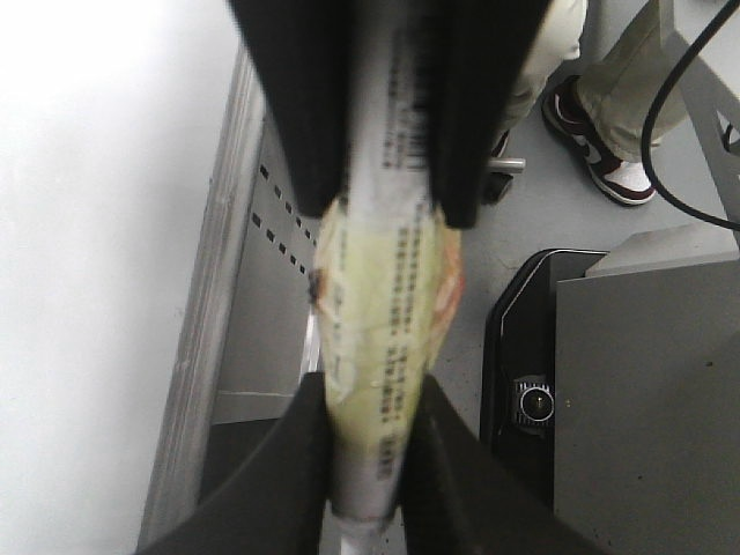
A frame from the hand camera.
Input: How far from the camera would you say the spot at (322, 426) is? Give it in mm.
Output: 90mm
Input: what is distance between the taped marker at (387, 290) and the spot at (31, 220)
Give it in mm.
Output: 159mm
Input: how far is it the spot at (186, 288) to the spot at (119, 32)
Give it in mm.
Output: 100mm
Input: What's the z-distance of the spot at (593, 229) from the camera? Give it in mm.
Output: 1075mm
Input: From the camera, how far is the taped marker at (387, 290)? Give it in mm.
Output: 82mm
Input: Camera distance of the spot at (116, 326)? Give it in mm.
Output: 209mm
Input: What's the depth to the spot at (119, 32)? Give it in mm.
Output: 215mm
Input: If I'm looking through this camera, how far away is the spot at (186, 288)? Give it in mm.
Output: 229mm
